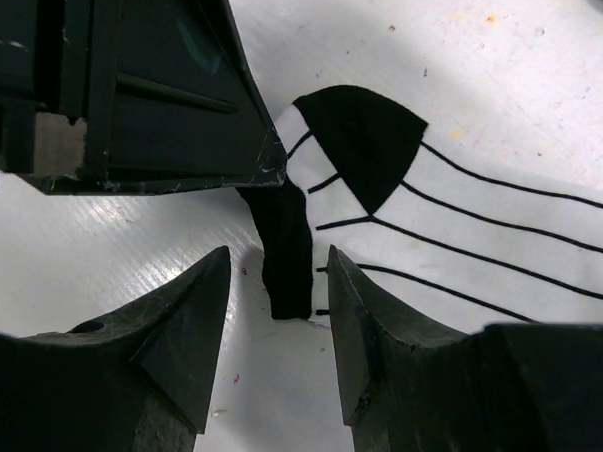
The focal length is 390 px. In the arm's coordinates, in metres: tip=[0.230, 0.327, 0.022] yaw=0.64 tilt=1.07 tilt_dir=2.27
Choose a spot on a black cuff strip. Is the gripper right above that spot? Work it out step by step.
Black cuff strip: at (288, 236)
Spot straight below the gripper: (281, 260)
Offset right in the image ≈ 0.004 m
Offset up in the image ≈ 0.010 m
Image right, in the arm's axes = (cos(yaw), sin(yaw)) = (cos(0.64), sin(0.64)) = (0.802, 0.597)
Image up, in the arm's axes = (-sin(yaw), cos(yaw)) = (-0.597, 0.802)
Move = offset right · image right + offset up · image up = 0.004 · (0.802, 0.597) + 0.010 · (-0.597, 0.802) = (-0.003, 0.010) m
Goal = tip + move = (0.230, 0.327) + (-0.003, 0.010) = (0.227, 0.337) m
Distance to move = √((-0.003)² + 0.010²) = 0.010 m
Lined up (within 0.02 m)? 0.010 < 0.02, so yes
